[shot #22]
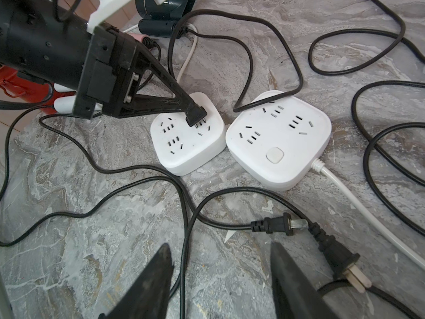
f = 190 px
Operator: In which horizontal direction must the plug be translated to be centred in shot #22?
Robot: left
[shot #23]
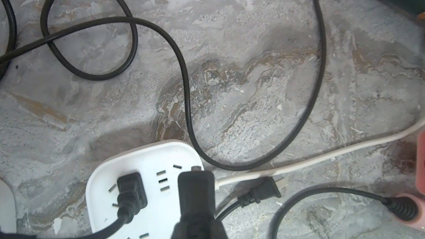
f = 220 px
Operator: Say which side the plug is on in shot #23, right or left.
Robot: left
